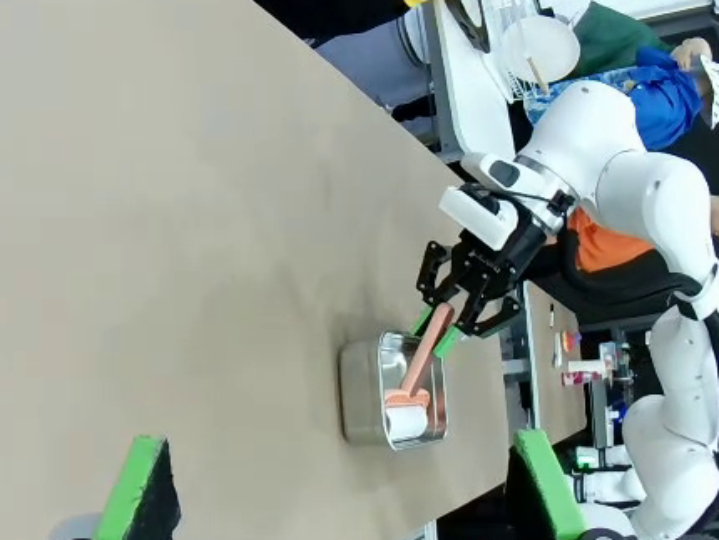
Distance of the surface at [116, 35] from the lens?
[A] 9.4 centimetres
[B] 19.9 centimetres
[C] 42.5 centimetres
C

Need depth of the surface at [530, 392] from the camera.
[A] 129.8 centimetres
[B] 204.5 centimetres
B

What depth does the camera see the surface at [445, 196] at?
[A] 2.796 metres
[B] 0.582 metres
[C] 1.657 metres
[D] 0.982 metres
B

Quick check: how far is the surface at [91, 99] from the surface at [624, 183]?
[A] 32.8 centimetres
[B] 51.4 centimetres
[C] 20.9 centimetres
B

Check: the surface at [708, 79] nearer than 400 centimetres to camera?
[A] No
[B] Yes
B

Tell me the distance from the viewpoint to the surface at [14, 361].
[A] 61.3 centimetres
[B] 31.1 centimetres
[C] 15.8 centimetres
B

